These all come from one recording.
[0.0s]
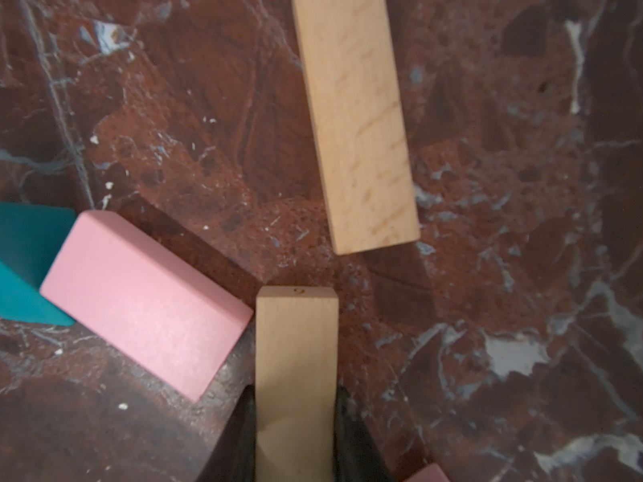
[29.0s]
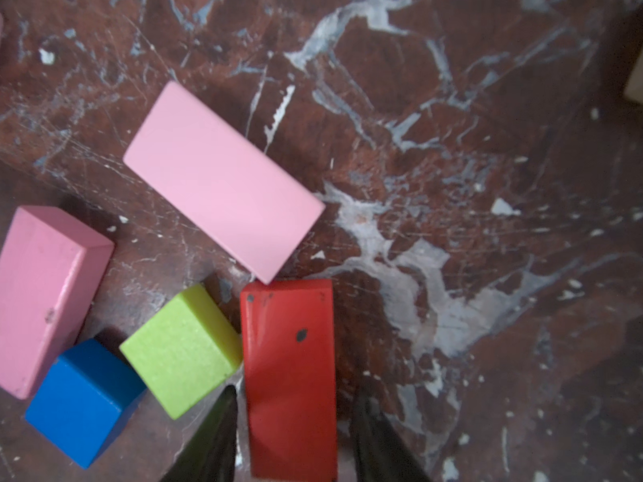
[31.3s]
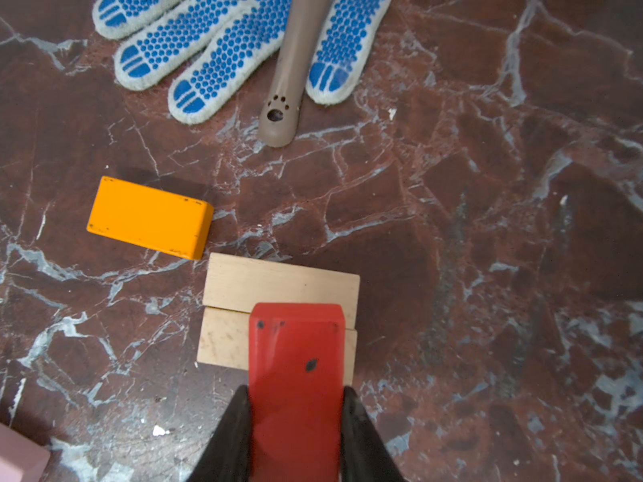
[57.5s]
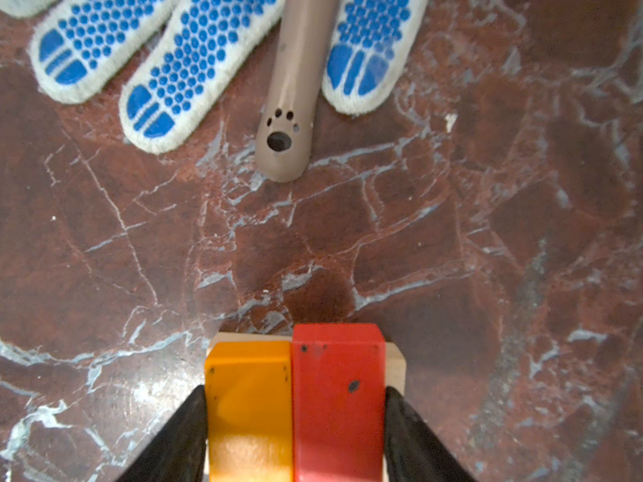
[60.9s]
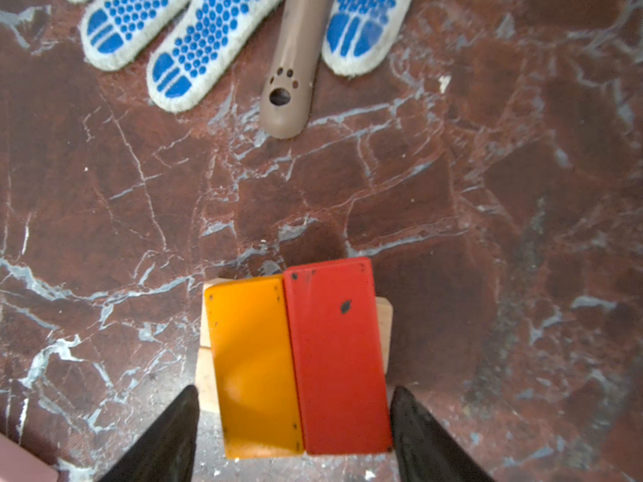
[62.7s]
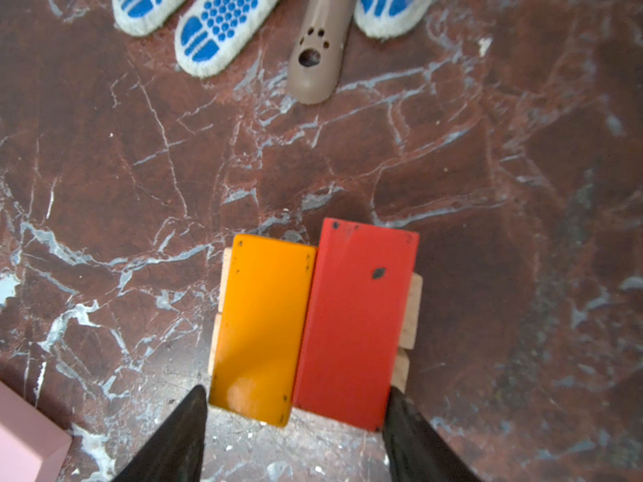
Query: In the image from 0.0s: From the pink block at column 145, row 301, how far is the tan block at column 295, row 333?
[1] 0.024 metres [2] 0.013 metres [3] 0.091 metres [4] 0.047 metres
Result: 4
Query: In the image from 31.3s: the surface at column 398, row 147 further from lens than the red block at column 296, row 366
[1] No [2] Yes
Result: 2
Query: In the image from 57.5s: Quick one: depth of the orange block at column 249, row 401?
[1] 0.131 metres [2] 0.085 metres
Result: 2
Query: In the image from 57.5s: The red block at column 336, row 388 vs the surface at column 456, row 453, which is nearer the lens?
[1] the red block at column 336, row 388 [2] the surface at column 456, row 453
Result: 1
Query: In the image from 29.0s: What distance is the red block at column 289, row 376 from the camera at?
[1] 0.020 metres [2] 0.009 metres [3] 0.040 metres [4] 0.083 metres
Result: 4
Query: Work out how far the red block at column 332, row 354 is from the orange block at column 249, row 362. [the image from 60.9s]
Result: 0.029 metres
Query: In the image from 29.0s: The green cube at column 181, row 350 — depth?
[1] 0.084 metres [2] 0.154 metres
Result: 1
